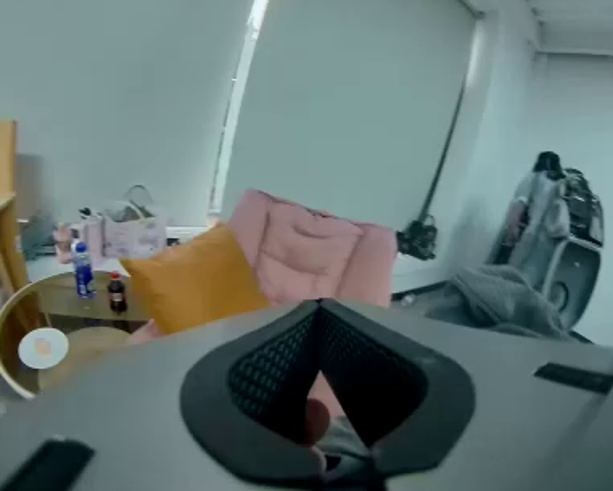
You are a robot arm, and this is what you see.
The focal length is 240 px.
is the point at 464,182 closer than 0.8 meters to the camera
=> No.
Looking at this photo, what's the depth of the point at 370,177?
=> 1.57 meters.
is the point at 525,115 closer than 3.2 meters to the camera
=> Yes.
